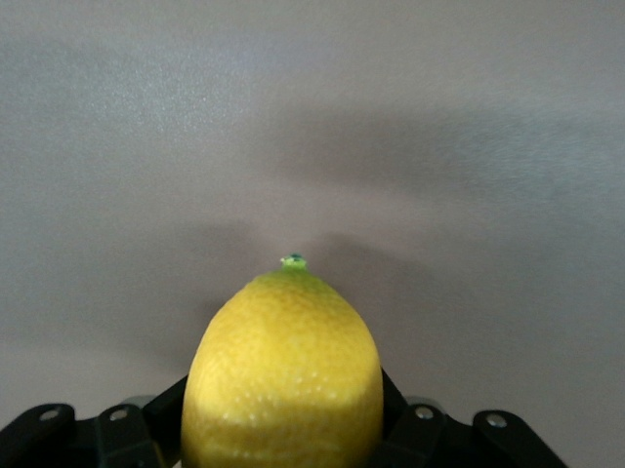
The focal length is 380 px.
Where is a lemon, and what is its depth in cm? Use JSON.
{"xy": [283, 392], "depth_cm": 9.4}
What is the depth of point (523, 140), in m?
0.163
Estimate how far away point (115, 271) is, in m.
0.181
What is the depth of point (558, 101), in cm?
15.9
